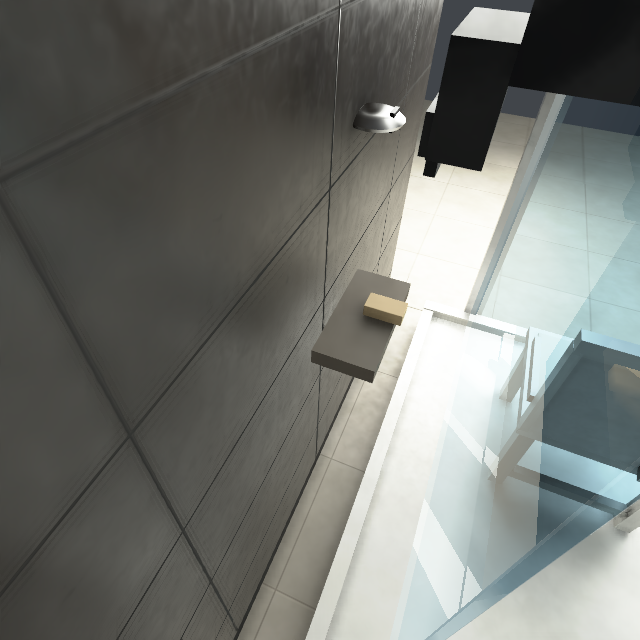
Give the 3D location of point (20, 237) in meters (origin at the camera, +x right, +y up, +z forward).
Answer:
(-0.201, 0.055, 0.291)

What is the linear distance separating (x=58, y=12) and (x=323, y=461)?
166.2cm

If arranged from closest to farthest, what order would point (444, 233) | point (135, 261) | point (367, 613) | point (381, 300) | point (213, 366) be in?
point (135, 261) → point (213, 366) → point (381, 300) → point (367, 613) → point (444, 233)

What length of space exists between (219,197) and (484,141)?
1.995ft

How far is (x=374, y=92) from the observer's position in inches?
37.75

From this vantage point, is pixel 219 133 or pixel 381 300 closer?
pixel 219 133

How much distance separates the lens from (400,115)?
35.29 inches

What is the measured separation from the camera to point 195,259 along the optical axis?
494 mm

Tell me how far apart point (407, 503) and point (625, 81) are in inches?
52.95

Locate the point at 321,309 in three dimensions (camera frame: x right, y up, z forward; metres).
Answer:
(0.004, 0.026, 1.090)

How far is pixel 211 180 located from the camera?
1.566 feet

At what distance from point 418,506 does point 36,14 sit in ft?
5.157

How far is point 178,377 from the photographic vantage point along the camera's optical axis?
21.14 inches

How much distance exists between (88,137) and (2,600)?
0.393 meters

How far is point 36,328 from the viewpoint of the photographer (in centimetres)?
32.4

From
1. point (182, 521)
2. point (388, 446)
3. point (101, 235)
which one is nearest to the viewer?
point (101, 235)

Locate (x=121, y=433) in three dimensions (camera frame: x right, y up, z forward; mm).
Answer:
(-211, -121, 461)

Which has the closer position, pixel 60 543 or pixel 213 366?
pixel 60 543

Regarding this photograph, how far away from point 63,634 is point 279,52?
0.711 metres

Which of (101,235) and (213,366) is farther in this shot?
(213,366)

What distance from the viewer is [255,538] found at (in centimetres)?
115.8

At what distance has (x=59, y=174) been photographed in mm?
304

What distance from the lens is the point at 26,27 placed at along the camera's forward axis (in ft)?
0.838
